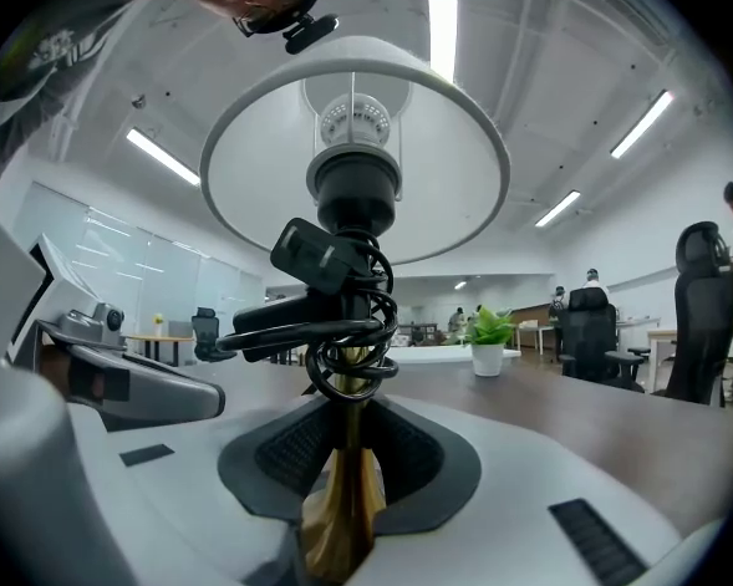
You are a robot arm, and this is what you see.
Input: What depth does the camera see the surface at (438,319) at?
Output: ~551.2 centimeters
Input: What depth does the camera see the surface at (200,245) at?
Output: ~291.9 centimeters
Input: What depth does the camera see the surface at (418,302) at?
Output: ~564.9 centimeters
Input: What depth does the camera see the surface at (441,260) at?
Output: ~410.0 centimeters
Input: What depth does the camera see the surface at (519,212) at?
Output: ~329.1 centimeters
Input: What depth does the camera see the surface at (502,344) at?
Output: ~46.6 centimeters
